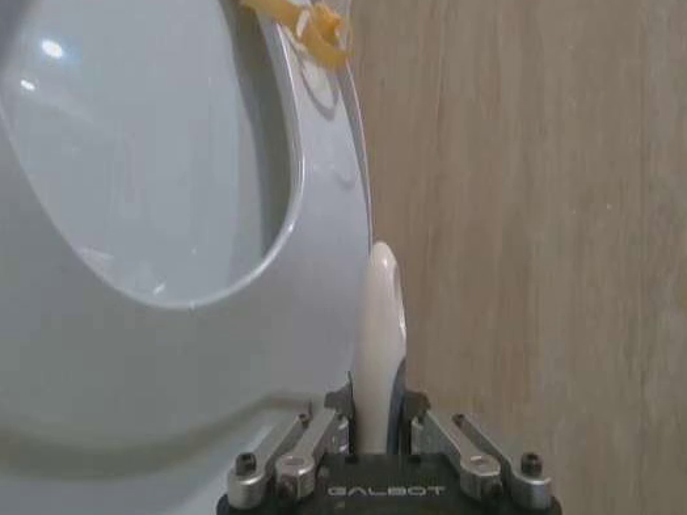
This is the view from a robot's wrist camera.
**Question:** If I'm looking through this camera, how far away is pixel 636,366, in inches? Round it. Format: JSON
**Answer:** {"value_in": 18}

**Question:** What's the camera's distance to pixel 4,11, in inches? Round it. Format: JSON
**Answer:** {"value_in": 11}

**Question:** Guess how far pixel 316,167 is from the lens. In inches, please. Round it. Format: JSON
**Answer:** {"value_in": 14}

